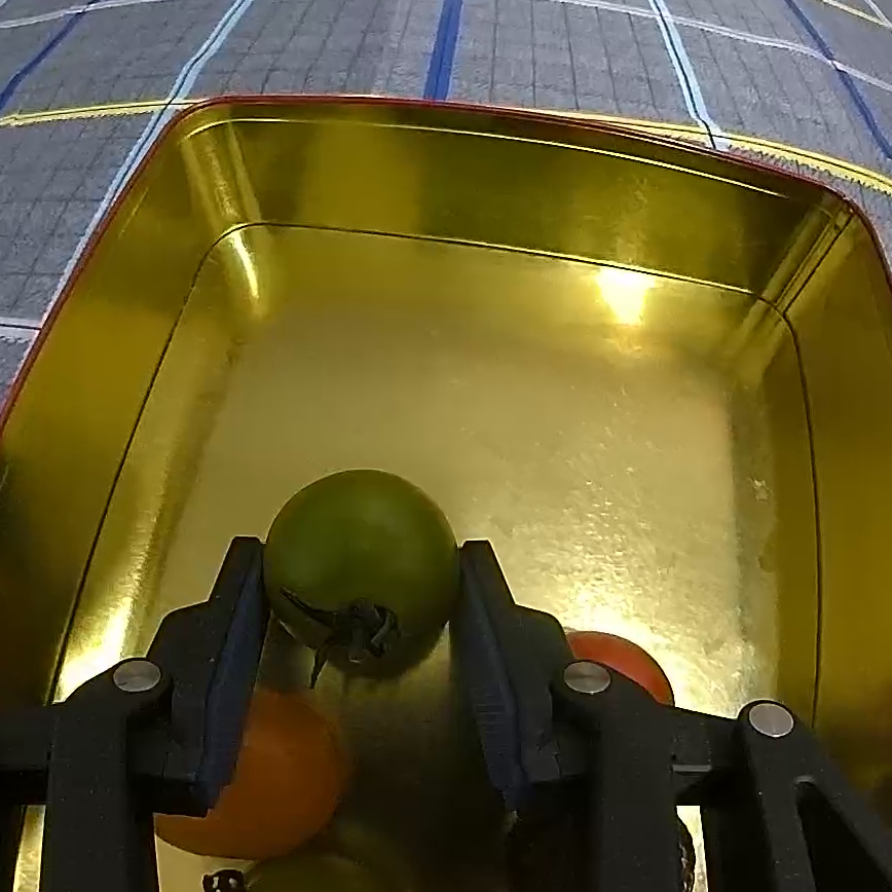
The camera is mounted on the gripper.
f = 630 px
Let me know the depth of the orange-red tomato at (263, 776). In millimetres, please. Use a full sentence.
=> The distance from the camera to the orange-red tomato at (263, 776) is 89mm.
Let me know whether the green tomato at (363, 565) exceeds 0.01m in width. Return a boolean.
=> true
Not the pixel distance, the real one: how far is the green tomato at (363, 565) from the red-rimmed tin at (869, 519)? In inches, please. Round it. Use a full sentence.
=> From the green tomato at (363, 565) to the red-rimmed tin at (869, 519) it is 4in.
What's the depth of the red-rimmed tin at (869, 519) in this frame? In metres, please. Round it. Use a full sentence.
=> From the viewpoint of this photo, the red-rimmed tin at (869, 519) is 0.10m away.
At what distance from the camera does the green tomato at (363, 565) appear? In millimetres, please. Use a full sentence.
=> The green tomato at (363, 565) has a depth from the camera of 101mm.
